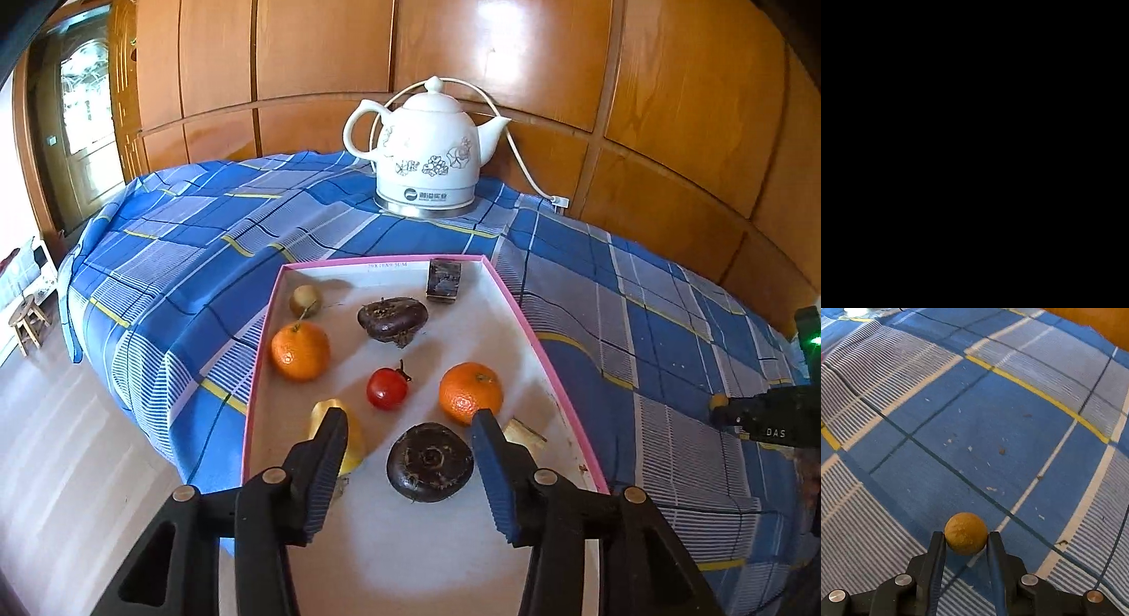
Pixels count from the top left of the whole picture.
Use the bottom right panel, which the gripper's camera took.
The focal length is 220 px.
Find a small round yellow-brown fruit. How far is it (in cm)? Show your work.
Pixel: (966, 533)
Opposite edges: (960, 554), (970, 513)
Apparent size = sqrt((970 - 960)^2 + (554 - 513)^2) = 42 px
Physical size: about 2.3 cm
Distance from the camera = focal length * physical size / apparent size = 220 * 2.3 / 42 = 12.0 cm
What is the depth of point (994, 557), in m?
0.096
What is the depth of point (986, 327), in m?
0.234
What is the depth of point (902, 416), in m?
0.173
